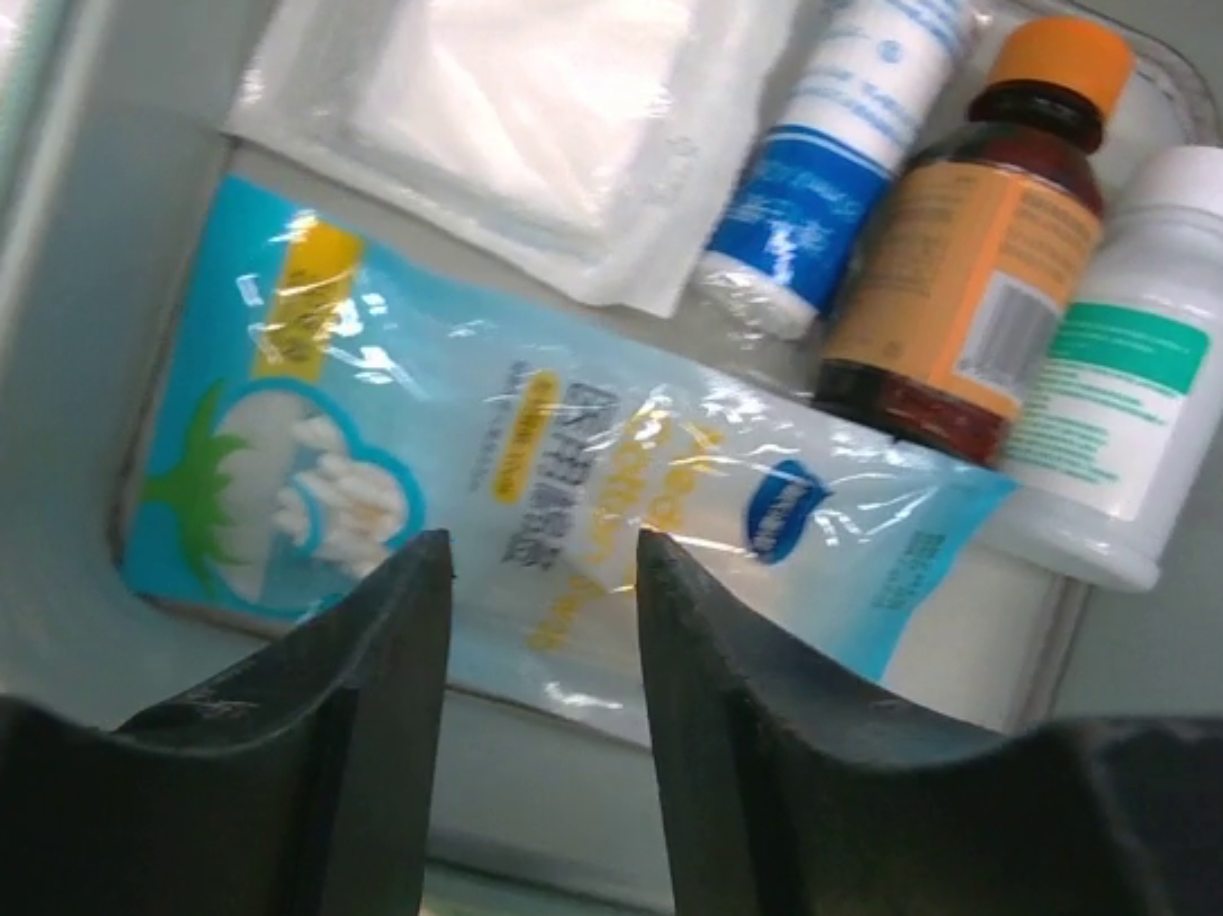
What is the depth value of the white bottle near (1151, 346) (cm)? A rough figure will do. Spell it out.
Nineteen centimetres
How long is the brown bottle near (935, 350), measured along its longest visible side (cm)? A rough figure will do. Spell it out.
Ten centimetres
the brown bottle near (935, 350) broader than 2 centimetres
Yes
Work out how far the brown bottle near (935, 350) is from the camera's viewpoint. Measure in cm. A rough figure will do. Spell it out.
Eighteen centimetres
